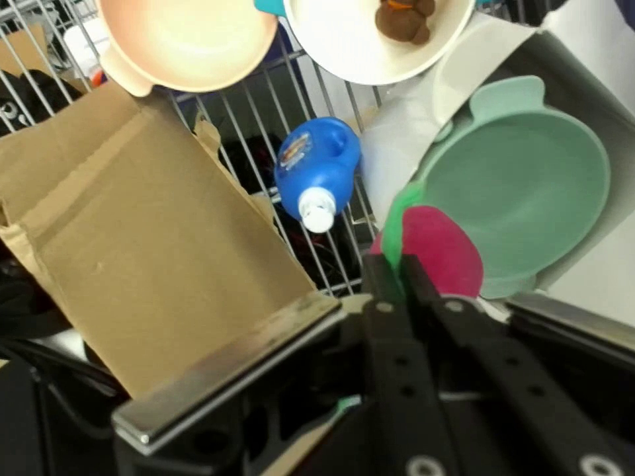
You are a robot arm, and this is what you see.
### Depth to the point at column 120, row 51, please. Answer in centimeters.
32.1

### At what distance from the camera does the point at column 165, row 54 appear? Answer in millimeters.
346

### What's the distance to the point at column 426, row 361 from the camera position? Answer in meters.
0.100

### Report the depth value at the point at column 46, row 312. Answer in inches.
8.7

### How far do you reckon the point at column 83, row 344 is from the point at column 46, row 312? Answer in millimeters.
26

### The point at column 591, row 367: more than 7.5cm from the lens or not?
Yes

